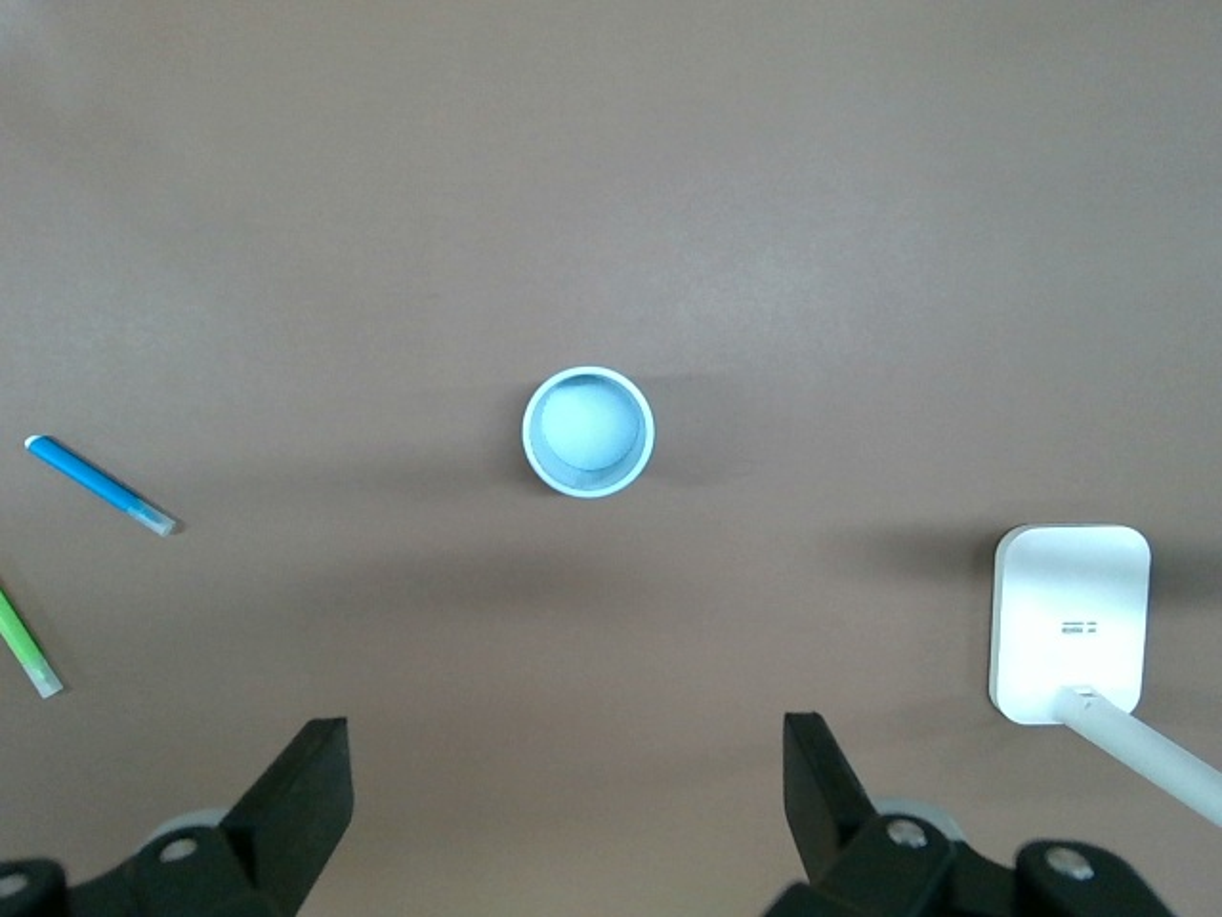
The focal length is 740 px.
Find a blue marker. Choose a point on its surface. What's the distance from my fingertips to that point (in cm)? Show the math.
Where the fingertips would meet: at (566, 730), depth ~ 16.4 cm
Blue marker: at (44, 447), depth ~ 59.5 cm
Forward = object depth - fingertip depth = 59.5 - 16.4 = 43.1 cm
Right of the fingertips ~ -45.3 cm
Down from the fingertips ~ -7.1 cm
Straight-line distance = sqrt(forward**2 + right**2 + down**2) = sqrt(43.1**2 + (-45.3)**2 + (-7.1)**2) = 62.9 cm
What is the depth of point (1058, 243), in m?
0.574
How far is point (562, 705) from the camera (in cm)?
63.2
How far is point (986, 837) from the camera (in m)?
0.644
